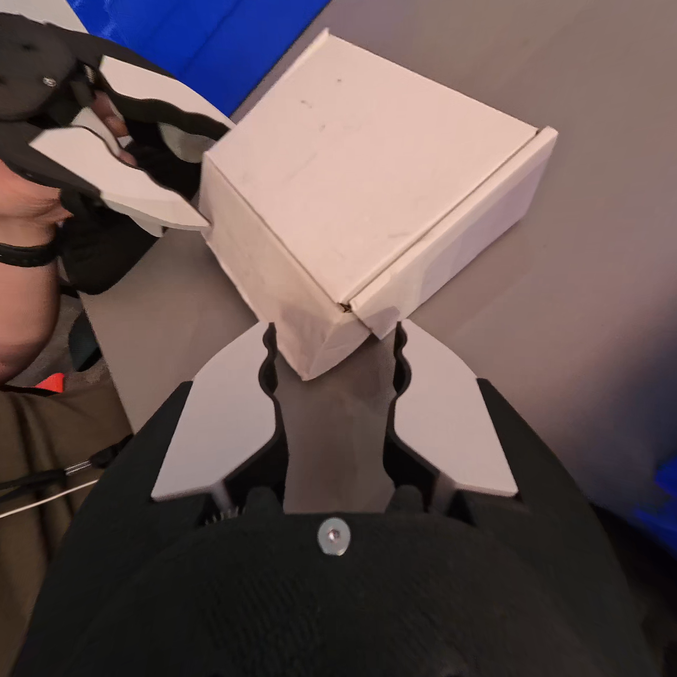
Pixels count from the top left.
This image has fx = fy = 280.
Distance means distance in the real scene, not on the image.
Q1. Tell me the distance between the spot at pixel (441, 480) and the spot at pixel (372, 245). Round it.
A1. approx. 0.10 meters

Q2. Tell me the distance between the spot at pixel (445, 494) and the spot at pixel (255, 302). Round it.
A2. approx. 0.15 meters

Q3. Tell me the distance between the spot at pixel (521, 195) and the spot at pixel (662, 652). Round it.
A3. approx. 0.18 meters

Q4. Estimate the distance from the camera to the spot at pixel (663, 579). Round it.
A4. approx. 0.10 meters

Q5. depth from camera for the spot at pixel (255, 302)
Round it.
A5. approx. 0.18 meters

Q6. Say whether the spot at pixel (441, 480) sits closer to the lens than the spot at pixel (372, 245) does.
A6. yes

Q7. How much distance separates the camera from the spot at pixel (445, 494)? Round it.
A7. approx. 0.06 meters

